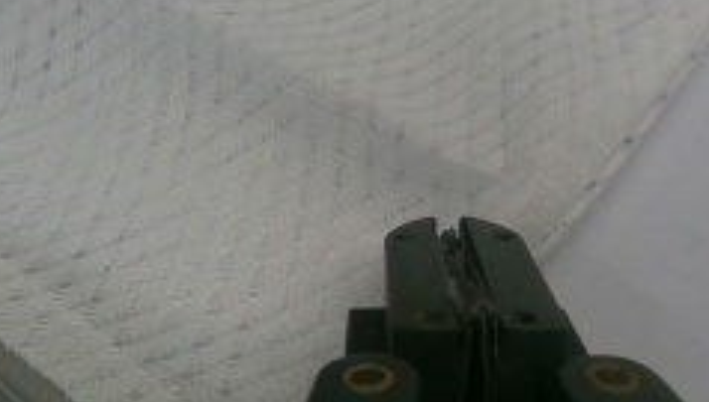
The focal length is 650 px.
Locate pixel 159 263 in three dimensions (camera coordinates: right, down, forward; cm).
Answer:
(-3.2, 1.0, 10.7)

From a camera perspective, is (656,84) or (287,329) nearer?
(287,329)

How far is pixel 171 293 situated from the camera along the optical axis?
0.104 metres

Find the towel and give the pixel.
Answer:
(132, 105)

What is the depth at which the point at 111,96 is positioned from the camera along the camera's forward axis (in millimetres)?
130

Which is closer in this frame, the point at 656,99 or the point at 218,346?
the point at 218,346

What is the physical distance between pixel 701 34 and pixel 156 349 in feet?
0.399

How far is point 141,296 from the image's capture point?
0.341ft

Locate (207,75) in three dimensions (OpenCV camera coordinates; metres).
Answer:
(-0.028, -0.024, 0.127)

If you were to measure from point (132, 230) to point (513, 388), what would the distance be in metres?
0.071

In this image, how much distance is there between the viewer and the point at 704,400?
0.103 metres

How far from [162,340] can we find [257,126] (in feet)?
0.140

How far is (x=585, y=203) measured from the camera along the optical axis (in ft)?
0.359

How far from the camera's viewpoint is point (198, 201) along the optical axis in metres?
0.115

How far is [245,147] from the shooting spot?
0.120 meters

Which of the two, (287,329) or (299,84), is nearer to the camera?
(287,329)

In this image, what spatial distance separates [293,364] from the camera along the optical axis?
0.322ft
